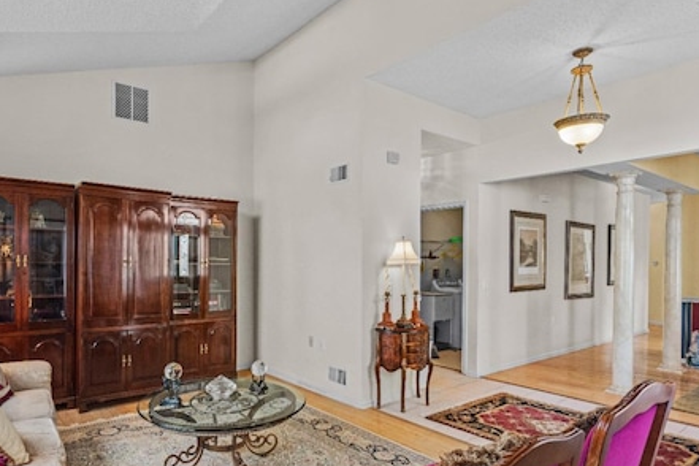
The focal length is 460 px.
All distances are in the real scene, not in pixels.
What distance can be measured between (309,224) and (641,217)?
21.8ft

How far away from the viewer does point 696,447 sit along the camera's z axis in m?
3.67

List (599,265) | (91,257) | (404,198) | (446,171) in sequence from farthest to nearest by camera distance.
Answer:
(599,265), (446,171), (404,198), (91,257)

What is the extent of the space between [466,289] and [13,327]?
4758mm

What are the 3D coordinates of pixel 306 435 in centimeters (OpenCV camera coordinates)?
(-35, 158, 350)

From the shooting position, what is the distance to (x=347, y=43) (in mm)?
4514

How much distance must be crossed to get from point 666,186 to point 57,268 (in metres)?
7.29

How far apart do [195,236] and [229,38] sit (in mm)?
2102

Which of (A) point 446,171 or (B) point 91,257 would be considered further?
(A) point 446,171

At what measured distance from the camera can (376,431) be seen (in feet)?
12.1

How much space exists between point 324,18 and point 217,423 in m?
4.08

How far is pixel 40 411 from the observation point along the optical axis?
260 centimetres

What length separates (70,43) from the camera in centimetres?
346

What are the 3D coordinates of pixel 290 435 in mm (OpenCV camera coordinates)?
(-468, 1573, 3480)

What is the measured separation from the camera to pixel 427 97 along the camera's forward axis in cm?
494

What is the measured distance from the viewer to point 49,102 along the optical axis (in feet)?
13.6

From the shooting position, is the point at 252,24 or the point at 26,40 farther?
the point at 252,24

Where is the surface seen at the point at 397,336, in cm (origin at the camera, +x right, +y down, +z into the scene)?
(40, 93, 412)

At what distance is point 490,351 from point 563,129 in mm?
2910

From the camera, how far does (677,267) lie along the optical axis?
656 centimetres

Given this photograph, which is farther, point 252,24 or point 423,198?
point 423,198

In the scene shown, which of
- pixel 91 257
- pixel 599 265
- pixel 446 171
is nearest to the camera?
pixel 91 257

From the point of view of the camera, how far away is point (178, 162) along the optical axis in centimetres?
512
